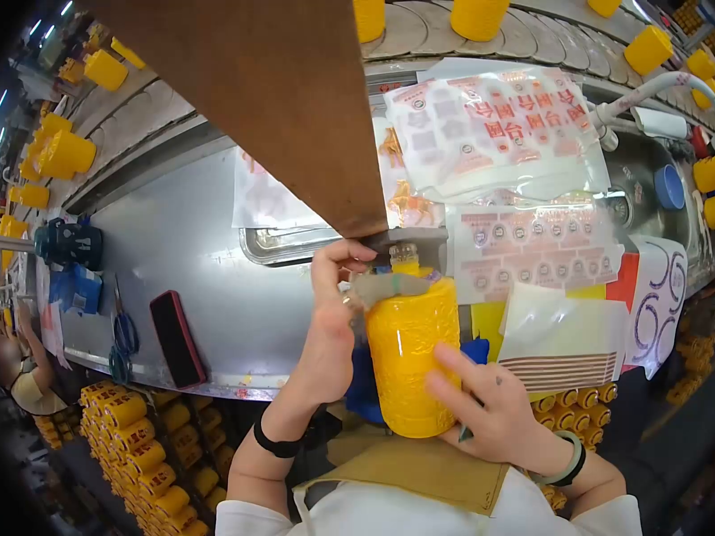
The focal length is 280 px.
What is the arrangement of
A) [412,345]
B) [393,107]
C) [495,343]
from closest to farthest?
[412,345] → [495,343] → [393,107]

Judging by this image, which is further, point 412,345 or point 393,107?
point 393,107

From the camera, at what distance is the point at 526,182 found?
32.6 centimetres

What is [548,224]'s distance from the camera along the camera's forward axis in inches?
12.61

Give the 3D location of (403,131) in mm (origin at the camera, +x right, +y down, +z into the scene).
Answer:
(63, -195, 354)

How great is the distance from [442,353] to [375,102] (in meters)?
0.36

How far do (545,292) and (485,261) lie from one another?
96 mm

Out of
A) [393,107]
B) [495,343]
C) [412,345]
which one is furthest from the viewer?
[393,107]

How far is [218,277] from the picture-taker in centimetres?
39.6

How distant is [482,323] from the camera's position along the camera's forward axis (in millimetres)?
333

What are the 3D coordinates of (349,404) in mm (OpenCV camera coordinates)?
(-13, 179, 328)

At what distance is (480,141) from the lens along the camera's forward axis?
32.6cm

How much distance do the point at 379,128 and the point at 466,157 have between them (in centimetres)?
13.2

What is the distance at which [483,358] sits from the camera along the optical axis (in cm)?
30.9

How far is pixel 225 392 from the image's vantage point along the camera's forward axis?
1.257 feet

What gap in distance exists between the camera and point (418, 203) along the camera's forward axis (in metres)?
0.35

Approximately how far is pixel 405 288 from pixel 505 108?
0.34 meters

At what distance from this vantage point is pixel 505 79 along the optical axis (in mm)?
314

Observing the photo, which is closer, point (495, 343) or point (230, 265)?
point (495, 343)

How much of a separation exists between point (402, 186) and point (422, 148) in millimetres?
62

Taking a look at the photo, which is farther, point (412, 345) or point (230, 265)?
point (230, 265)

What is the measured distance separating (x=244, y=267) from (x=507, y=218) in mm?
385

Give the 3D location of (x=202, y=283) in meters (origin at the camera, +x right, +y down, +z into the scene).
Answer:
(-0.256, 0.027, 0.400)
